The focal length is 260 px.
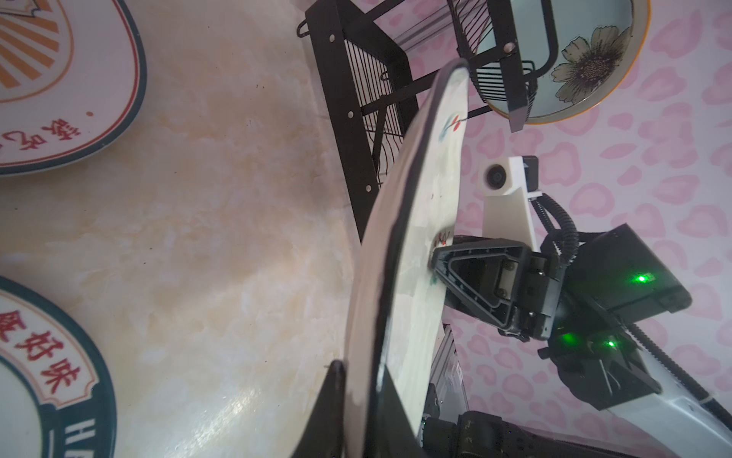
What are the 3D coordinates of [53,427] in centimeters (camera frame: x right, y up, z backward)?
(-16.2, -9.9, -13.6)

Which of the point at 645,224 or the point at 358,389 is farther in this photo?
the point at 645,224

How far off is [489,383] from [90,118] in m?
0.920

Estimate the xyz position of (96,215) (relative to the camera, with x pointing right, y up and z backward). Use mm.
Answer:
(-174, 8, -171)

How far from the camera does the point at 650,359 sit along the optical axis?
0.237m

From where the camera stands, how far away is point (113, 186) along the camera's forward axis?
0.180m

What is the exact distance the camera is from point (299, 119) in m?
0.347

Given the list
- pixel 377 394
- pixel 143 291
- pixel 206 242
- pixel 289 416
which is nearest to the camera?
pixel 377 394

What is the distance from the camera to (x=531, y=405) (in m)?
0.680

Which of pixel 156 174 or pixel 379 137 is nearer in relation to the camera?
pixel 156 174

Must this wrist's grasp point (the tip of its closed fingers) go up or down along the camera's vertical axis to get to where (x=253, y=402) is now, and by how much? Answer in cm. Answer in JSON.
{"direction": "down", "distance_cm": 10.1}

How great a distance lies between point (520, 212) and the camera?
22.5 centimetres

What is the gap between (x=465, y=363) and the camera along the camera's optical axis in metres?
0.754

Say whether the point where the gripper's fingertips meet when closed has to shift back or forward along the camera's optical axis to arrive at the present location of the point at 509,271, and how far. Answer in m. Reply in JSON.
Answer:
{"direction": "forward", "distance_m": 0.109}

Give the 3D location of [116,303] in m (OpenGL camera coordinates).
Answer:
(-0.162, -0.047, -0.172)

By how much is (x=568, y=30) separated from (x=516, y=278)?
44.0 centimetres

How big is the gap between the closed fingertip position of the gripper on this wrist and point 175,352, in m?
0.175

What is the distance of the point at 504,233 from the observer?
0.237 m

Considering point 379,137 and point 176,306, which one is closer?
point 176,306

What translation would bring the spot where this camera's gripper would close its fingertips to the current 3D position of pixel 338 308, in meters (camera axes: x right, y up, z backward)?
(-0.024, -0.053, -0.262)

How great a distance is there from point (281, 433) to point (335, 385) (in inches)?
9.61

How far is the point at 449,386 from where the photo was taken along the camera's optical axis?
25.51 inches

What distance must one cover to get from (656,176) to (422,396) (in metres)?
0.650

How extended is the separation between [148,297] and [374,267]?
19.7 centimetres

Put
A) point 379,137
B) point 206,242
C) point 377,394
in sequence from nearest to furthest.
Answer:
point 377,394 → point 206,242 → point 379,137

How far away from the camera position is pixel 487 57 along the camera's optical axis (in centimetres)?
25.8

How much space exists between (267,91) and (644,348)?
1.519ft
